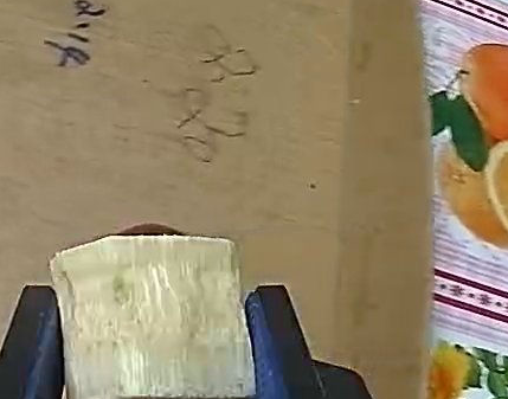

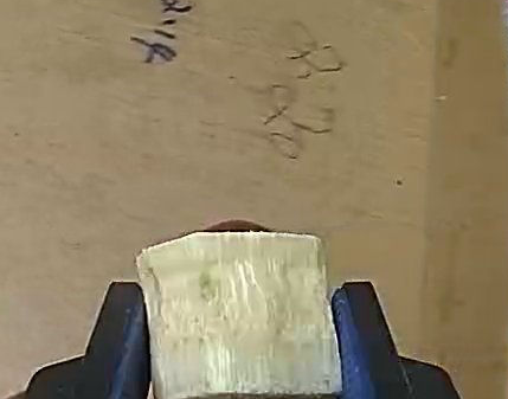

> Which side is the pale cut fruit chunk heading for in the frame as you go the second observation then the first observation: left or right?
left
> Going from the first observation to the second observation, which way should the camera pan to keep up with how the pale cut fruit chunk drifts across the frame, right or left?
right
